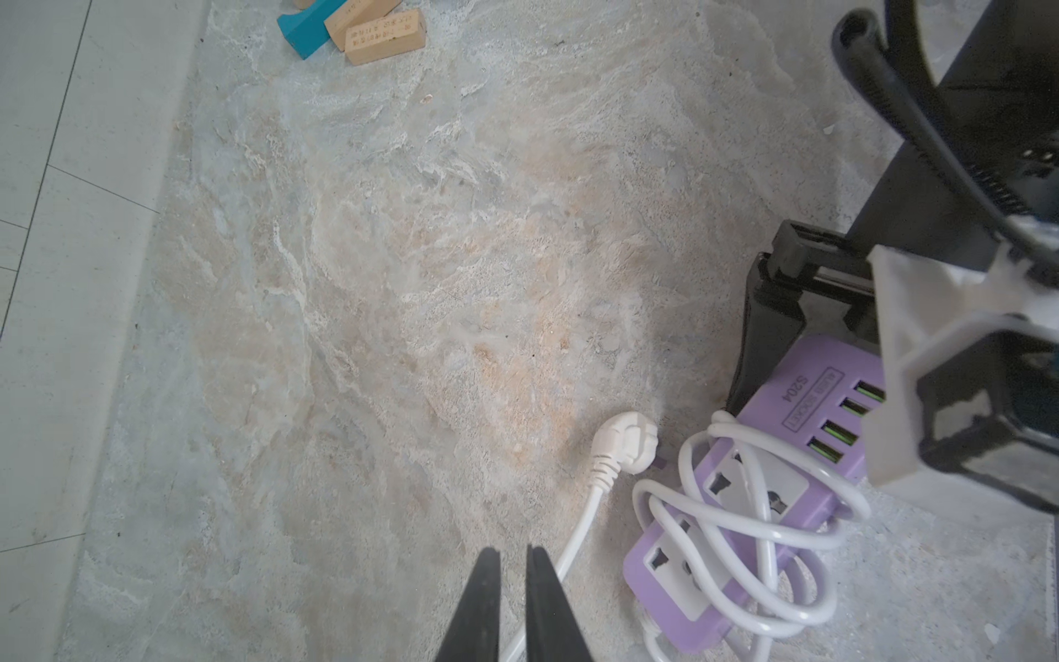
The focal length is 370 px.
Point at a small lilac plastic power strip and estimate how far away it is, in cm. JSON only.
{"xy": [825, 373], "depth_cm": 16.3}
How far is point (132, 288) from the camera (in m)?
0.385
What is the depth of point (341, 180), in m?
0.336
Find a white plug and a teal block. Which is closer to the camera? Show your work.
White plug: pixel (626, 437), depth ≈ 22.7 cm
Teal block: pixel (303, 28), depth ≈ 35.1 cm
Comparison: 22.7 < 35.1
Closer to the camera: white plug
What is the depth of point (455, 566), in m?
0.259
